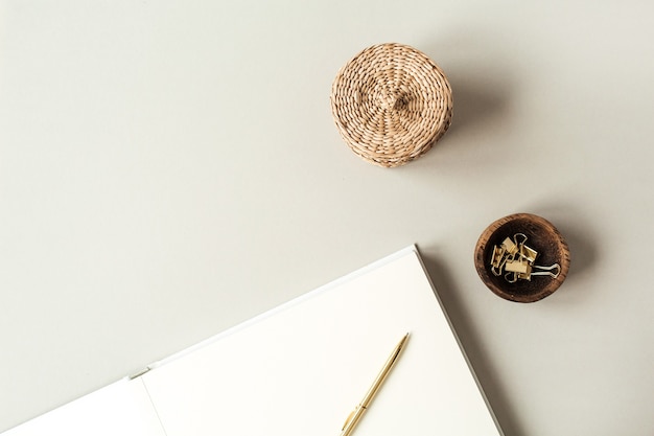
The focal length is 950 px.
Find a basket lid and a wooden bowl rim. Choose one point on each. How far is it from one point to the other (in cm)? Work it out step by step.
Basket lid: at (391, 104), depth: about 81.6 cm
Wooden bowl rim: at (486, 268), depth: about 82.7 cm
Offset across the image: about 16.4 cm
Depth offset = 82.7 - 81.6 = 1.1 cm
Straight-line distance = sqrt(offset across the image^2 + depth offset^2) = sqrt(16.4^2 + 1.1^2) = 16.4 cm
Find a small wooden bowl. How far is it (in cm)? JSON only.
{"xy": [534, 241], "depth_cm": 84.4}
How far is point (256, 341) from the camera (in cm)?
84.7
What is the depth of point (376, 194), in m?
0.88
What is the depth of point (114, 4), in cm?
90.9
